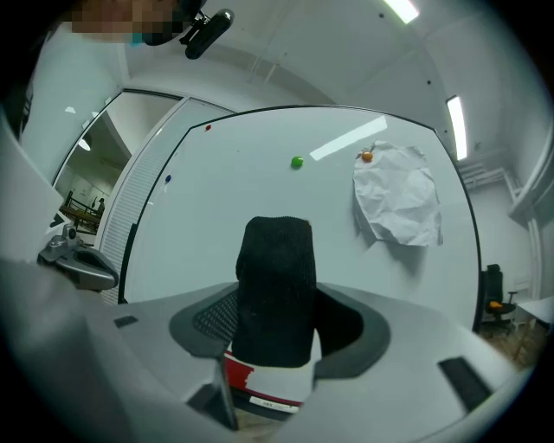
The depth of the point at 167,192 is 15.8 in.
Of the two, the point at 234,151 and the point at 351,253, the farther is the point at 234,151.
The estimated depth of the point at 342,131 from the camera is 12.8 in.
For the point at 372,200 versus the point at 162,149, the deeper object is the point at 162,149.
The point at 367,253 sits 8.2 in from the camera.
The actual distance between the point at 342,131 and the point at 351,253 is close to 13.7 in.
